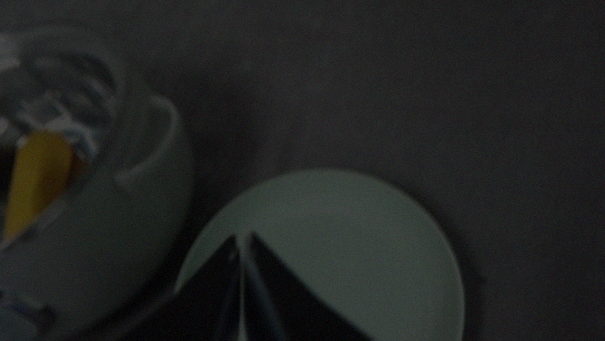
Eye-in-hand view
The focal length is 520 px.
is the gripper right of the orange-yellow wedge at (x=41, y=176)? yes
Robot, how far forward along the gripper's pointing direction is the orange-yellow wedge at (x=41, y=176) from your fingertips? 277 millimeters
